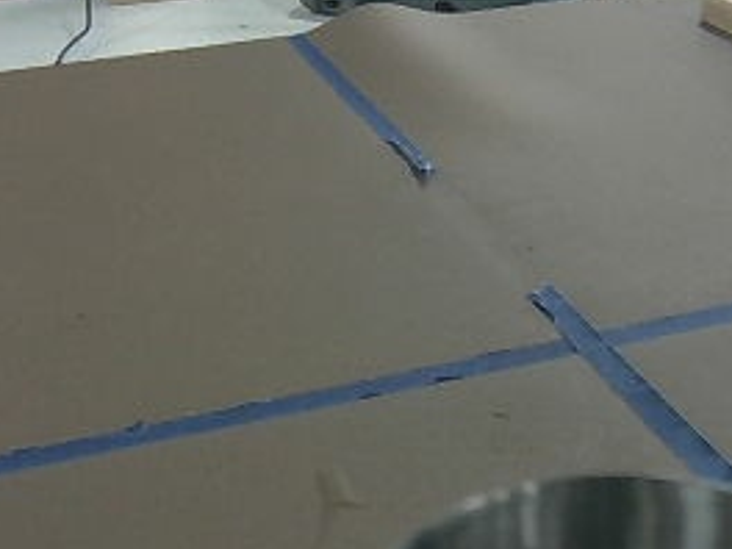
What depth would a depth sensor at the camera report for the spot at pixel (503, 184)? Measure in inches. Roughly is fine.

20 in

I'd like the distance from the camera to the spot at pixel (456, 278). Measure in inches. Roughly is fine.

17 in

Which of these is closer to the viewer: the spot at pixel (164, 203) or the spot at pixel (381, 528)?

The spot at pixel (381, 528)

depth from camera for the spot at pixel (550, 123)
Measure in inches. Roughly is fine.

23 in

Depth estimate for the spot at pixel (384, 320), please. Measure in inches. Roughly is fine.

16 in

